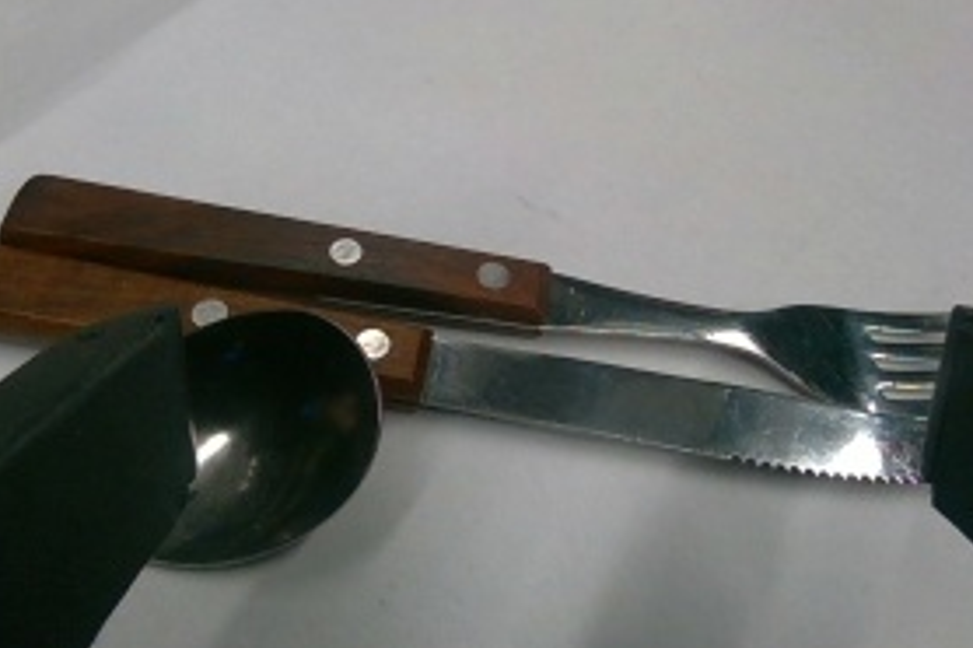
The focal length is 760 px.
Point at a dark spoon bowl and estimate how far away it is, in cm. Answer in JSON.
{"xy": [271, 429], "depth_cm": 11.4}
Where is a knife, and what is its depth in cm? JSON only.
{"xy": [656, 404], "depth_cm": 13.1}
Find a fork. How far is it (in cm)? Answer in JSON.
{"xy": [722, 331], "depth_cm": 14.3}
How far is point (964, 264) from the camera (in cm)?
16.5
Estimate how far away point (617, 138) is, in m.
0.176
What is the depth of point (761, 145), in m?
0.180
